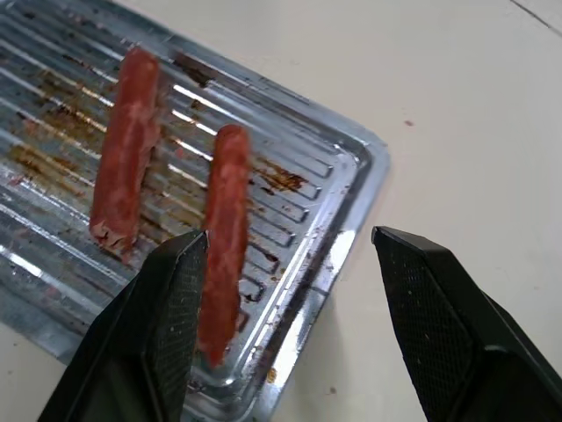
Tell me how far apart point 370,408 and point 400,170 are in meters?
0.104

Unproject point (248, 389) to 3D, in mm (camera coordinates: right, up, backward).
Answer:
(-10, -64, -123)

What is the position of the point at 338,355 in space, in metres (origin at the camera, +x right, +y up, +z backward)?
(0.024, -0.056, -0.133)

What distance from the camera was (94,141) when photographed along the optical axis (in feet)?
0.490

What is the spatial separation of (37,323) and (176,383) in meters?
0.083

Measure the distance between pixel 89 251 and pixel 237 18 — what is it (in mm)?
146

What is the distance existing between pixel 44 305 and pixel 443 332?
131mm

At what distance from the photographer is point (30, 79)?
0.157 metres

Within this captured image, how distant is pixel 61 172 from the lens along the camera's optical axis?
0.143 m

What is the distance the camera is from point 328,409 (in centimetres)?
12.6

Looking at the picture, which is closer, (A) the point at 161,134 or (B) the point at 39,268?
(B) the point at 39,268

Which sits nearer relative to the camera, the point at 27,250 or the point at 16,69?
the point at 27,250

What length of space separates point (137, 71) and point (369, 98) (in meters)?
0.114

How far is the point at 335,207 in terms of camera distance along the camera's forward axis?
15.2 cm

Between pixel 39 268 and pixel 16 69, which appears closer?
pixel 39 268

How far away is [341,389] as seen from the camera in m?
0.129

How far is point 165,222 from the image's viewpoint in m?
0.141

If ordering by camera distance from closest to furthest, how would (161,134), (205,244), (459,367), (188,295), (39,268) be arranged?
1. (459,367)
2. (188,295)
3. (205,244)
4. (39,268)
5. (161,134)

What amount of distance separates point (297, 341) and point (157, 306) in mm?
80

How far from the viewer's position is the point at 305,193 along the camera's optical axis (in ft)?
0.505

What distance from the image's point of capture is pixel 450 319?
0.205ft

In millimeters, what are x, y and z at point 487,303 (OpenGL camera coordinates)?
(39, -17, -62)

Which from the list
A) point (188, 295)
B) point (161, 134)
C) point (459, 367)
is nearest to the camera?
point (459, 367)
